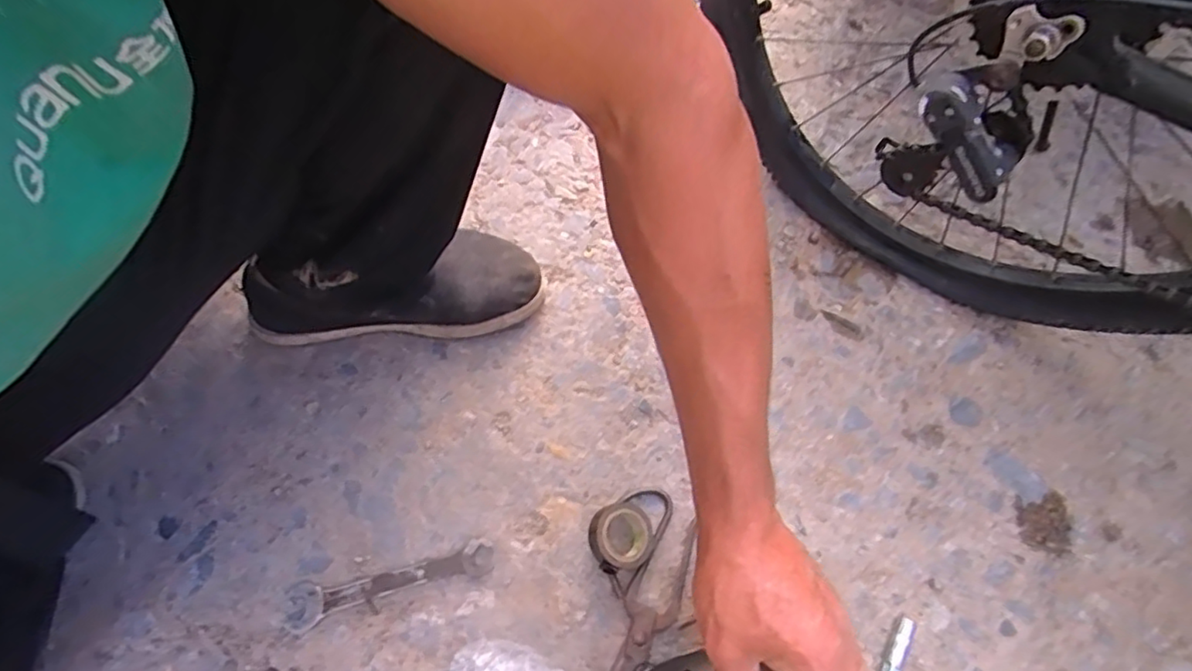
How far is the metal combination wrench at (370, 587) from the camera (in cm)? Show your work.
Edge pixels: (286, 614), (492, 546)
Physical span across the line of sight ≈ 17.0 cm
Apparent span = √((492 - 286)² + (614 - 546)²) = 217 px
Focal length ≈ 620 px
Distance from the camera = focal length × physical span / apparent span = 620 × 17.0 / 217 = 48.6 cm
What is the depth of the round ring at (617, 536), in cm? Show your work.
Edge pixels: (621, 502), (621, 570)
Physical span across the line of sight ≈ 5.4 cm
Apparent span = 570 - 502 = 68 px
Distance from the camera = focal length × physical span / apparent span = 620 × 5.4 / 68 = 49.2 cm
